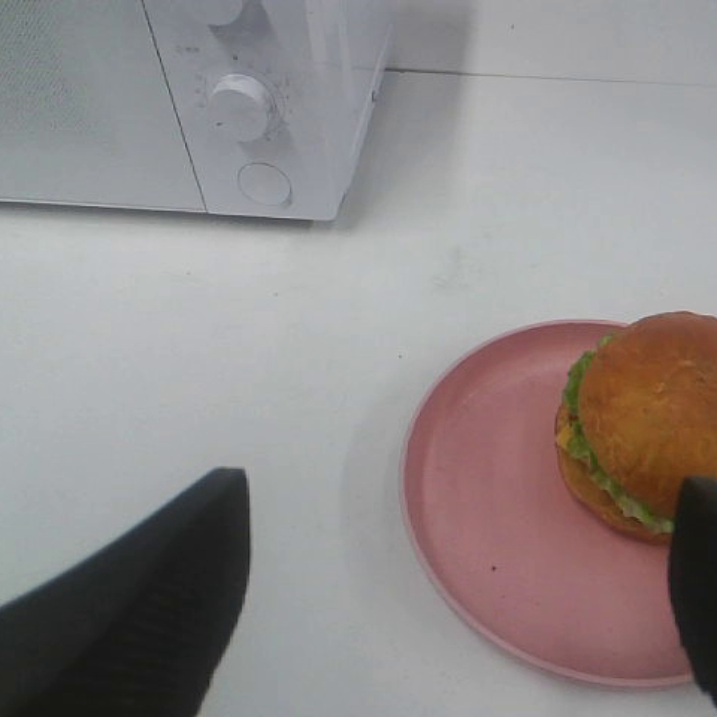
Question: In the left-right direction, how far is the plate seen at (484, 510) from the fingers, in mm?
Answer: Right by 12 mm

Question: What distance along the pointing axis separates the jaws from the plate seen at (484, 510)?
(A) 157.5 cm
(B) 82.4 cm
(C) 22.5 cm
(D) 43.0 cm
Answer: C

